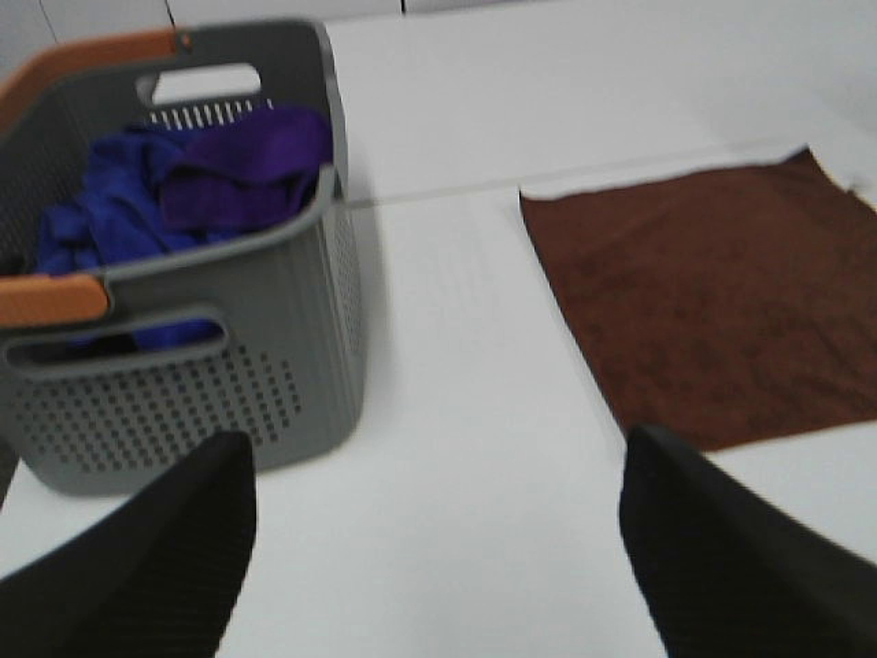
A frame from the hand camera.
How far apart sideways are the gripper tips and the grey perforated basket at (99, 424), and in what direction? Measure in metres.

Approximately 0.201 metres left.

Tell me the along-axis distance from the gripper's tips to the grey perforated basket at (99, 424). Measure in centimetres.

I'd say 26.2 centimetres.

